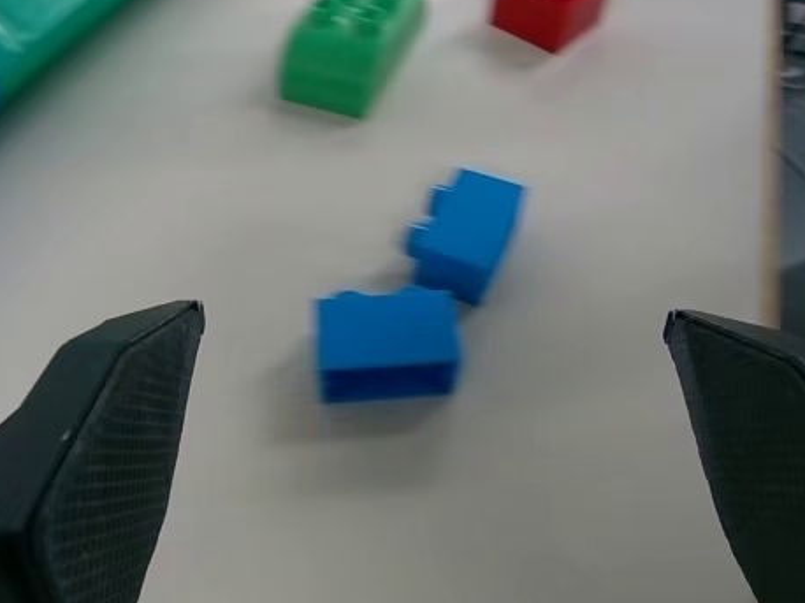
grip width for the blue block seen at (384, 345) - 3.1cm
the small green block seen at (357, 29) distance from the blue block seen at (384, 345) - 12.2cm
